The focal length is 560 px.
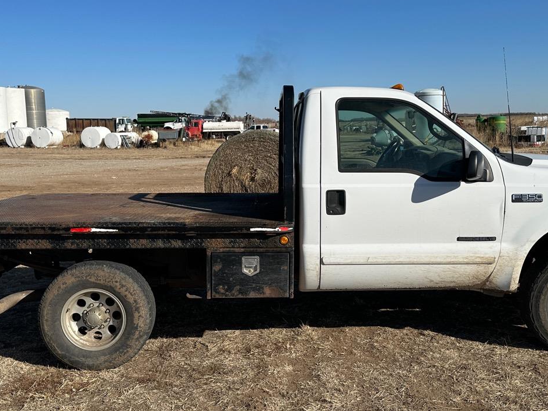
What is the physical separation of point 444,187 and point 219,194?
2564 millimetres

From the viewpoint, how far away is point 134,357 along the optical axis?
14.5 ft

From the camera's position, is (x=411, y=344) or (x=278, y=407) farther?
(x=411, y=344)

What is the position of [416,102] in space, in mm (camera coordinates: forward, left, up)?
(4246, -1089, 785)

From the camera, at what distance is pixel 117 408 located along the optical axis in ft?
12.3

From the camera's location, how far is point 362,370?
165 inches

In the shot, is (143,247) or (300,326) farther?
(300,326)

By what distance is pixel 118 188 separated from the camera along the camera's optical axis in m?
16.3

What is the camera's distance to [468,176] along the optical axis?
3.97 m

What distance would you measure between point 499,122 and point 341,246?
26.2 m

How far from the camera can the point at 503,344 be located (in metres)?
4.58

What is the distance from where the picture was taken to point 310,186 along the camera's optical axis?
13.6 feet

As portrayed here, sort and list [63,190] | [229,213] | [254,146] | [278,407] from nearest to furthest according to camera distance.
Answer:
[278,407]
[229,213]
[254,146]
[63,190]

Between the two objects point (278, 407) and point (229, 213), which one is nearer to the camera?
point (278, 407)

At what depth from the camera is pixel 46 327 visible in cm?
415

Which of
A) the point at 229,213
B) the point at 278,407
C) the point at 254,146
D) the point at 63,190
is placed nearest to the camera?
the point at 278,407

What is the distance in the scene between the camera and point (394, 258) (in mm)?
4235

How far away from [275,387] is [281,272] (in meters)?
0.80

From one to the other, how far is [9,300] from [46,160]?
2771cm

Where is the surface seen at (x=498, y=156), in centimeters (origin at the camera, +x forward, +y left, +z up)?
(432, -174, 38)

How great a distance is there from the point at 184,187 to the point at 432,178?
1224 centimetres

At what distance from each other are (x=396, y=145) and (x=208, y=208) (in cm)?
170

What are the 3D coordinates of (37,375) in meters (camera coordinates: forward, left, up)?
(4.25, 1.75, -1.25)
